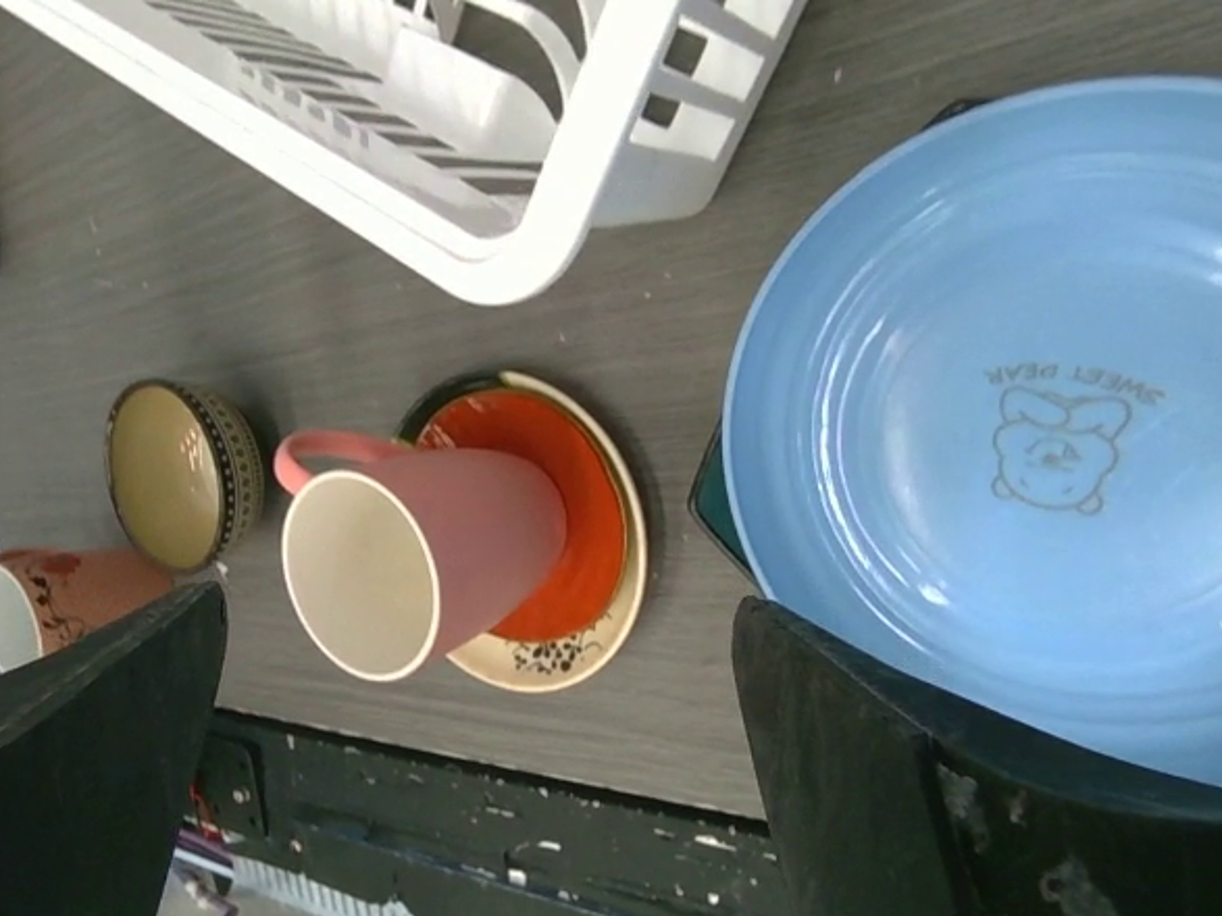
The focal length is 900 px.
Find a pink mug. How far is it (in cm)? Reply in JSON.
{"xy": [427, 529], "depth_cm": 31.4}
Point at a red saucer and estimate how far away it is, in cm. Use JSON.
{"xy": [506, 421], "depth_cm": 40.2}
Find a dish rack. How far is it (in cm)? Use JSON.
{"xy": [415, 140], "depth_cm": 30.8}
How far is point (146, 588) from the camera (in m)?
0.604
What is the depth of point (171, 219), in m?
0.549
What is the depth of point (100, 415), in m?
0.640
